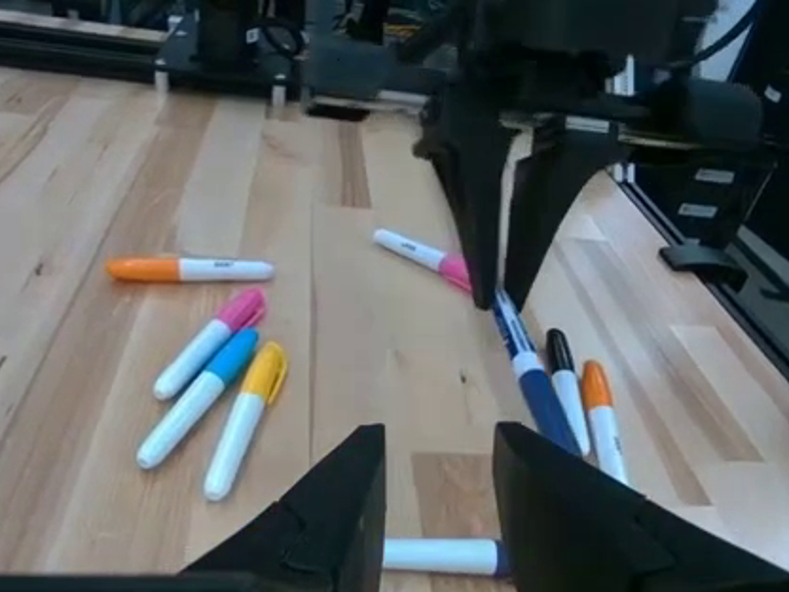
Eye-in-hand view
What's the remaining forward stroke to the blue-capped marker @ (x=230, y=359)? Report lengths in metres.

0.165 metres.

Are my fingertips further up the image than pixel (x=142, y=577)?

Yes.

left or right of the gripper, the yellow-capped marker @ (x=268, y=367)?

Left.

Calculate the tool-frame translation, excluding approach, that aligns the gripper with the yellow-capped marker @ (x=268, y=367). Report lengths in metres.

0.066 metres left and 0.049 metres down.

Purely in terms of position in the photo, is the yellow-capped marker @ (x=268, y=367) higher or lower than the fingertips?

Higher.

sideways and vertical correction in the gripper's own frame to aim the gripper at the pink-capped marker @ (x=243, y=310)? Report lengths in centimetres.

8.5 centimetres left and 3.4 centimetres down.

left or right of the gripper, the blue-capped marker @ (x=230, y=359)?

Left.

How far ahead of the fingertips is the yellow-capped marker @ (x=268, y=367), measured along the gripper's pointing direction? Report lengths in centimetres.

16.5 centimetres.

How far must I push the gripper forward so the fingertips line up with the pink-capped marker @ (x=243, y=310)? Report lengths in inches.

8.0 inches.

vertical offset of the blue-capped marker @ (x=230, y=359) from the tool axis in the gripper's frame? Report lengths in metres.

0.046 metres down.

